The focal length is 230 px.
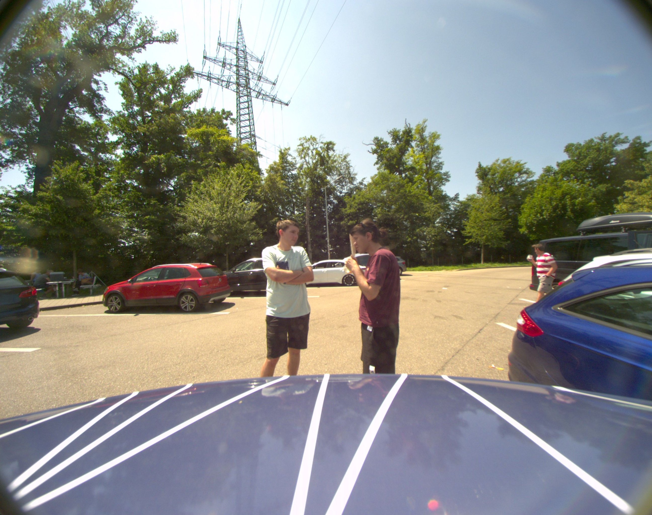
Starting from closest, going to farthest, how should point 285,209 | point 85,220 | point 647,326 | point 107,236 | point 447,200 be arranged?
point 647,326
point 85,220
point 107,236
point 285,209
point 447,200

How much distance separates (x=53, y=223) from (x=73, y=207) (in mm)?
1279

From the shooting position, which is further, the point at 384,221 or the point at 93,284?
the point at 384,221

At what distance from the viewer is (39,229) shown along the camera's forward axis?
1080 cm

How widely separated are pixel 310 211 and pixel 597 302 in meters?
28.3

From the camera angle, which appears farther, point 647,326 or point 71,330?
point 71,330

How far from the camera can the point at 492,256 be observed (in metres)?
36.0

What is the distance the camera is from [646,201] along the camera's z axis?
1356cm

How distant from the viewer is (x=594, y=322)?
143 centimetres

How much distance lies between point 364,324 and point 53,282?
15246 mm

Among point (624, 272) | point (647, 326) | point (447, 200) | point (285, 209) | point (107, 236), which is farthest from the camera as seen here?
point (447, 200)

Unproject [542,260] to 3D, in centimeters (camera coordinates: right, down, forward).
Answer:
(533, 0, 566)

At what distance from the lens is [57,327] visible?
6184 mm

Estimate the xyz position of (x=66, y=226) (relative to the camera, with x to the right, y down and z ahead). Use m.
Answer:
(-12.73, -1.63, 11.18)

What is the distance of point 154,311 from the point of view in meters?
7.87

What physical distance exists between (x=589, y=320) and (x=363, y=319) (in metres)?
1.45

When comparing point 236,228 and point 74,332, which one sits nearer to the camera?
point 74,332

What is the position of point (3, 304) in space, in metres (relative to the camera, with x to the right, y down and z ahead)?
(-7.15, 0.97, 5.06)

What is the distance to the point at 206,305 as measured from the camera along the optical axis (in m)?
6.87

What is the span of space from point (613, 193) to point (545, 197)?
130 feet

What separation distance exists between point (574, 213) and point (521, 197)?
18.8 metres

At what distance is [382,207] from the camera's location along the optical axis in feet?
97.1

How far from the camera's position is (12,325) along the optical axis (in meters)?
5.08
